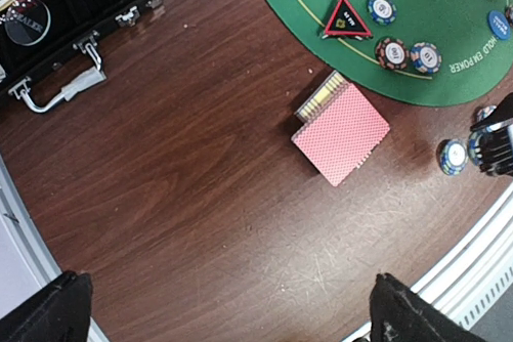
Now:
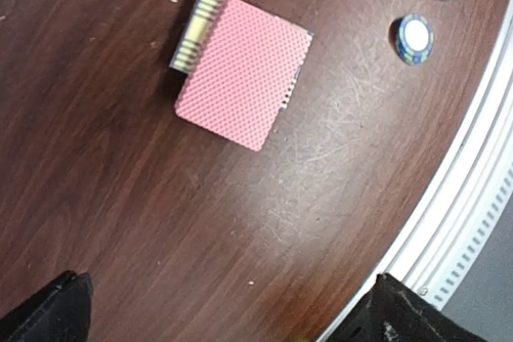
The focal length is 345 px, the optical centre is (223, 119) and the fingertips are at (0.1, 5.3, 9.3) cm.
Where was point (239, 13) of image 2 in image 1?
[353, 95]
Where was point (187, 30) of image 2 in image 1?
[316, 93]
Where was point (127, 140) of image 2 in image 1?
[244, 149]
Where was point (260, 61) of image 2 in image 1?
[355, 130]
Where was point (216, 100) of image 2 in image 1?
[321, 143]
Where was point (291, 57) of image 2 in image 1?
[372, 136]
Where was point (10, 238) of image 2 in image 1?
[113, 181]
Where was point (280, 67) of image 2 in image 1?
[364, 138]
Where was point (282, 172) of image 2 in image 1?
[337, 213]
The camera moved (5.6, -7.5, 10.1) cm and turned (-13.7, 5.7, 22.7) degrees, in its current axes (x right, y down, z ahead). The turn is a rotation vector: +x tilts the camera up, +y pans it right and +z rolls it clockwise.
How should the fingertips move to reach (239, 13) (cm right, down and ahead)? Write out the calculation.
Same point in image 1: (353, 95)
Lens distortion: too large to triangulate
Depth by eye: about 23.0 cm
Right of the camera = (x - centre x) * depth / focal length = (239 - 223) * 23.0 / 345 = 1.1 cm
Down from the camera = (y - centre y) * depth / focal length = (13 - 119) * 23.0 / 345 = -7.1 cm
Offset = (right, down, depth) - fingertips = (1.1, -7.1, 23.0) - (0.1, 5.3, 9.3) = (1.0, -12.4, 13.7) cm
If I closed now, would that point be between the fingertips? no
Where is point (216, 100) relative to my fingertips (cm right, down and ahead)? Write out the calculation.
Same point in image 1: (321, 143)
Lens distortion: small
With the camera's turn undone = (321, 143) rotated by (13.7, -5.7, -22.7) degrees = (273, 29)
Disparity in y = 29 - 100 = -71 px
Pixels from centre = 29 - 119 = -90 px
Depth = (focal length * move down - pixels from centre * move ahead) / disparity = (345 * (-7.5) - (-90) * 10.1) / (-71) = (-2587.5 - (-909)) / (-71) = -1678.5 / (-71) = 23.6 cm
Right of the camera = (x - centre x) * depth / focal length = (216 - 223) * 23.6 / 345 = -0.5 cm
Down from the camera = (y - centre y) * depth / focal length = (100 - 119) * 23.6 / 345 = -1.3 cm
Offset = (right, down, depth) - fingertips = (-0.5, -1.3, 23.6) - (0.1, 5.3, 9.3) = (-0.6, -6.6, 14.3) cm
If I closed now, would that point be between the fingertips? no
